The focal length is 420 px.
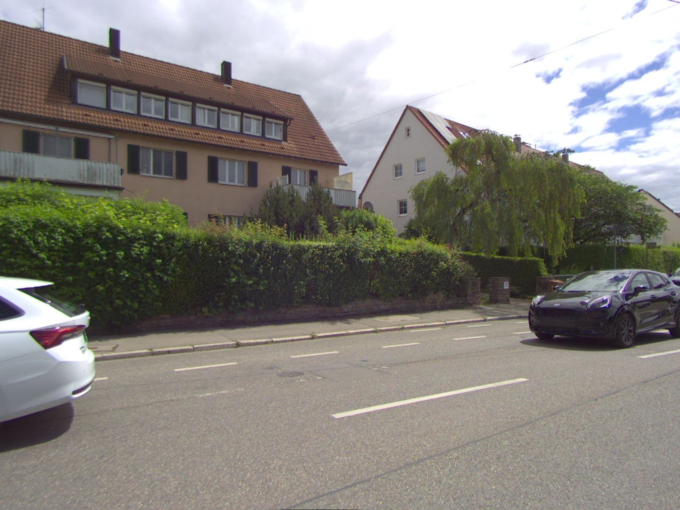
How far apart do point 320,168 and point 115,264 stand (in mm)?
17441

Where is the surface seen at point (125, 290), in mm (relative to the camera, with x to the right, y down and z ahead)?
(-4626, 740, 8795)

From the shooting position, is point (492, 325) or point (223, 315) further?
point (492, 325)

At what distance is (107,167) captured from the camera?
1601 centimetres

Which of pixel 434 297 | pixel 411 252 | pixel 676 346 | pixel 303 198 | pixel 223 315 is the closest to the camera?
pixel 676 346

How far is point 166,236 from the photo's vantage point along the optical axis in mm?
9349

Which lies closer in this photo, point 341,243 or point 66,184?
point 341,243

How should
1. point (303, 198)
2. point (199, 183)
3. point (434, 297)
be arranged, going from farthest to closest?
point (199, 183)
point (303, 198)
point (434, 297)

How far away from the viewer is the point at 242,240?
1037 centimetres

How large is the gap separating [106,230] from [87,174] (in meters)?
8.84

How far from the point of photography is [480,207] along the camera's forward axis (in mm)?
15977

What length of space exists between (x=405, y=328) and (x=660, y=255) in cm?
2834

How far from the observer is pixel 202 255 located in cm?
986

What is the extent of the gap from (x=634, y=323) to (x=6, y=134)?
2139cm

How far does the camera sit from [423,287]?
560 inches

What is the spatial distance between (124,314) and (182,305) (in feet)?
4.37

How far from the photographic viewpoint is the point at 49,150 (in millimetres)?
17204

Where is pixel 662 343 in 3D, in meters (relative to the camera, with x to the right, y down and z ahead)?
(6.21, 1.64, 8.35)

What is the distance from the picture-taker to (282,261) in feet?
36.0

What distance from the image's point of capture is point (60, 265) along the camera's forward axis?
26.6ft

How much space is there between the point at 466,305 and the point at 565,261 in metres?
12.1

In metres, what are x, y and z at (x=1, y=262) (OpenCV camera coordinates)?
(-6.36, 0.14, 7.58)

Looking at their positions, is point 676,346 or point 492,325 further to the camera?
point 492,325
